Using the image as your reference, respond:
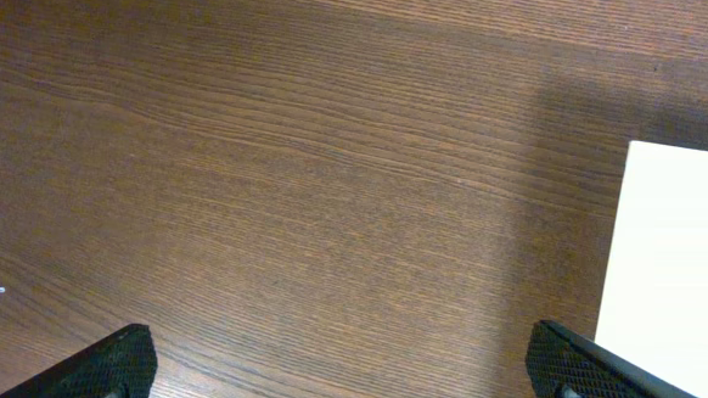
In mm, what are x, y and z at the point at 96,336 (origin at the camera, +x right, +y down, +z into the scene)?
(-188, 100, 280)

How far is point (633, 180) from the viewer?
20.0 cm

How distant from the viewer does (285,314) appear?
0.863 ft

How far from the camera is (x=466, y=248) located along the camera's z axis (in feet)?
0.827

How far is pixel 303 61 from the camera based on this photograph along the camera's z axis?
0.914 feet

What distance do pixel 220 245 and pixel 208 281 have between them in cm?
2.7

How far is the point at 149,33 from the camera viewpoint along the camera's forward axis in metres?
0.297

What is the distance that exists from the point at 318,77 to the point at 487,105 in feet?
0.378

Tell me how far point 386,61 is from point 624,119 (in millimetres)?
154

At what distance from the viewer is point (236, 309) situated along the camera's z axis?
26.8 centimetres

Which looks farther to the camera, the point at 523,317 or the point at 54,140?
the point at 54,140

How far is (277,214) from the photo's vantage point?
0.887 ft

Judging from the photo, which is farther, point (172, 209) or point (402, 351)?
point (172, 209)

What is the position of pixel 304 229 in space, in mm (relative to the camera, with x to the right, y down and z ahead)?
(-33, 21, 267)

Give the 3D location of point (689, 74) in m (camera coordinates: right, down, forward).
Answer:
(0.204, -0.076, 0.244)

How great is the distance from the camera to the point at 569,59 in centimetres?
25.4

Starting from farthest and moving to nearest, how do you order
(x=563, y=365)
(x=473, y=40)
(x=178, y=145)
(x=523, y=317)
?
(x=178, y=145) → (x=473, y=40) → (x=523, y=317) → (x=563, y=365)

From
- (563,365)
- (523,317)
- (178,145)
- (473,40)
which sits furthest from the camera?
(178,145)

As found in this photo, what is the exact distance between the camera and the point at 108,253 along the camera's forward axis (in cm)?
28.4

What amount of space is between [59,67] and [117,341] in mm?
321

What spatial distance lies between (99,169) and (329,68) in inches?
7.43

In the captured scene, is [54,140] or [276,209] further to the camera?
[54,140]

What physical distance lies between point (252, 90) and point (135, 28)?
11.1 cm
